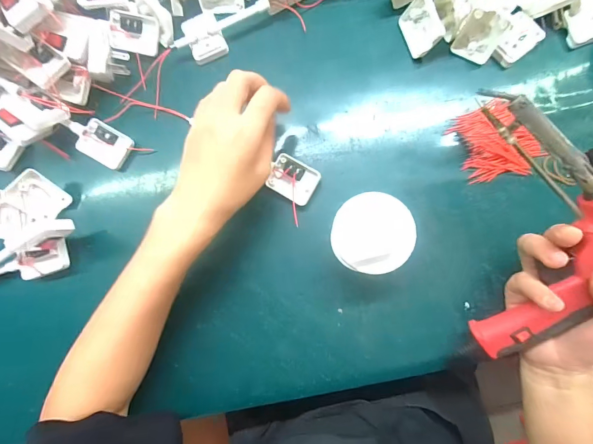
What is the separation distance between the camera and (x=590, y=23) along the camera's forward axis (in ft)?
1.117

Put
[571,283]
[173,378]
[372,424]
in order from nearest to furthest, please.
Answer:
[571,283] < [173,378] < [372,424]

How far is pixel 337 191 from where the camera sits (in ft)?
1.157

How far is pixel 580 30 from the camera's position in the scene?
1.120 ft

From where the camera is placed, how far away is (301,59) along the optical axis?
364 millimetres

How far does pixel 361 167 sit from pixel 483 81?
15.5 centimetres

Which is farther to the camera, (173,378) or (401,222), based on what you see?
(173,378)

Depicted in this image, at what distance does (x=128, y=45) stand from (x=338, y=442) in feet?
1.523

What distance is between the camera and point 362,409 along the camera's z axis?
1.313ft

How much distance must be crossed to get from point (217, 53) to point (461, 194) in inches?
11.59

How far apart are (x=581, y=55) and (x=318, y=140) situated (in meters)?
0.280

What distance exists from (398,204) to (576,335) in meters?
0.167

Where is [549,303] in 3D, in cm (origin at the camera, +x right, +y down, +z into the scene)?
(17.9, 5.8, 24.3)

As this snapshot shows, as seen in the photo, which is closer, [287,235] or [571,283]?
[571,283]

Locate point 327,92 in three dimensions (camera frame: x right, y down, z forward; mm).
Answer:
(33, -136, 361)

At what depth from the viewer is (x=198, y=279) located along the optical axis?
34.9 centimetres

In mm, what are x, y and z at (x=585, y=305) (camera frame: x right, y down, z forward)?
(207, 60, 247)

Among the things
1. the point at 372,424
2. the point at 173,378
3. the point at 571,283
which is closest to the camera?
the point at 571,283

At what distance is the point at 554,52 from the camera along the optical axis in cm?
35.5

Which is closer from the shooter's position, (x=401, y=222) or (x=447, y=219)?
(x=401, y=222)

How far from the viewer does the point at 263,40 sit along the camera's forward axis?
0.375 m

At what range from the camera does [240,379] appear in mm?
338

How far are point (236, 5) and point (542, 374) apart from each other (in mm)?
460
